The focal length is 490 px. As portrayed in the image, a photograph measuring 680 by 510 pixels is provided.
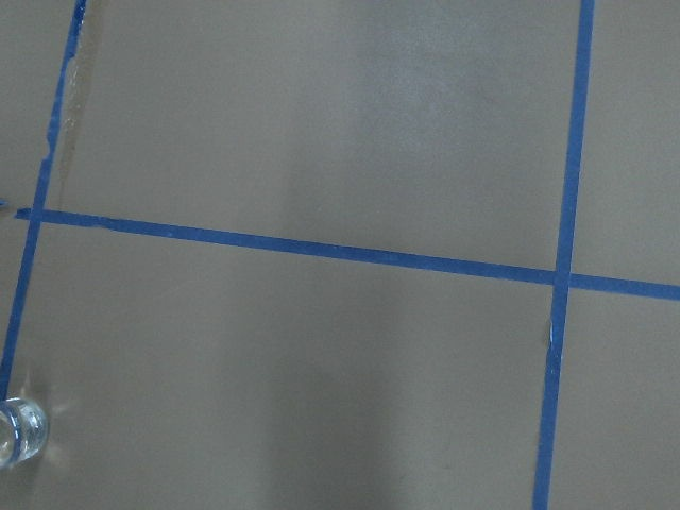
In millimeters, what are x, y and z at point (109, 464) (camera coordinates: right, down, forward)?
(-172, 157, 364)

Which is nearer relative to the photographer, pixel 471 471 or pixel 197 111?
pixel 471 471

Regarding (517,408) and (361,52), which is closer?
(517,408)

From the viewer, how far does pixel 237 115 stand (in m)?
0.383

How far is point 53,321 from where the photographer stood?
0.380 meters

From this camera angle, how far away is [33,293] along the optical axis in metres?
0.384

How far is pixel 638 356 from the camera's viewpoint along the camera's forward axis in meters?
0.335

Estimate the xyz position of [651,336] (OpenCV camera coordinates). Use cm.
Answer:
(21.3, 5.7, 33.6)

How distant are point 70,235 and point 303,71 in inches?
8.78

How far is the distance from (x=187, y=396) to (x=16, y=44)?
32.6 centimetres

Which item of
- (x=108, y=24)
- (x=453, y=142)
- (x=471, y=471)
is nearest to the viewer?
(x=471, y=471)

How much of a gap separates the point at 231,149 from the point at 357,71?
0.114 metres

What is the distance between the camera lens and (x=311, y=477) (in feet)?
1.145

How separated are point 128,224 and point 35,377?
13.7 centimetres

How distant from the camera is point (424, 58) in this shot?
372 mm

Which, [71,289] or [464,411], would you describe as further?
[71,289]

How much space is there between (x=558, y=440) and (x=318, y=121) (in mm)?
285

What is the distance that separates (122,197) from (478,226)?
0.273 m

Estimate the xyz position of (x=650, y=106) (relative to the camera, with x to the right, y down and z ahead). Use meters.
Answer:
(0.222, -0.105, 0.352)

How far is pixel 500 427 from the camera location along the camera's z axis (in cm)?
34.0

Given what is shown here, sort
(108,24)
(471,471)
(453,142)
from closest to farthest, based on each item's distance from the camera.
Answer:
(471,471), (453,142), (108,24)

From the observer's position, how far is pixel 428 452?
1.125 ft

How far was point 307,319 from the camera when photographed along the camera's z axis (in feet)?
1.184
